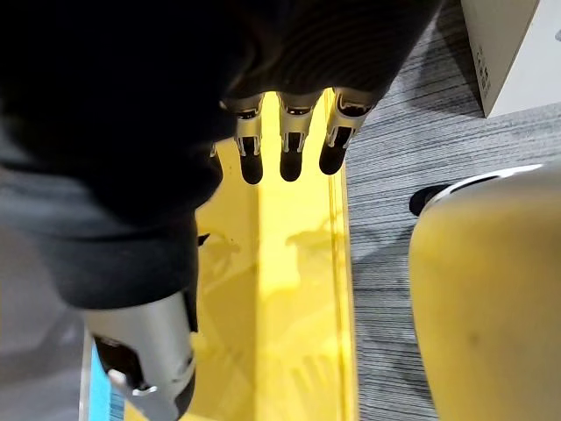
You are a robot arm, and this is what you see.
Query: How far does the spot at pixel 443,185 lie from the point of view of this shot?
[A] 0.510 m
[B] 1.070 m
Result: A
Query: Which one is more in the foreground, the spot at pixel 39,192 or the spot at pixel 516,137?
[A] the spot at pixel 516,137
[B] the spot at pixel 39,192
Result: B
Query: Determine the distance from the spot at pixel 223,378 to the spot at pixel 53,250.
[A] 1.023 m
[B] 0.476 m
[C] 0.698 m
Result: B
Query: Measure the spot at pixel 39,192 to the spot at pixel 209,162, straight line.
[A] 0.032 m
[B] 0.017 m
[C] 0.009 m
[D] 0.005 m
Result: A
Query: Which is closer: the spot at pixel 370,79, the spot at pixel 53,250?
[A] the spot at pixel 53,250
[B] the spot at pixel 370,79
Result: A
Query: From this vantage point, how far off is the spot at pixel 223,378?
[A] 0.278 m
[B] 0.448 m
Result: B
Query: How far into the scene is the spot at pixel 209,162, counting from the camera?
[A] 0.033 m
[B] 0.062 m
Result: B
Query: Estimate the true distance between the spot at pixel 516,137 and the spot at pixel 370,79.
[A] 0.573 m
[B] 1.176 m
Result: A
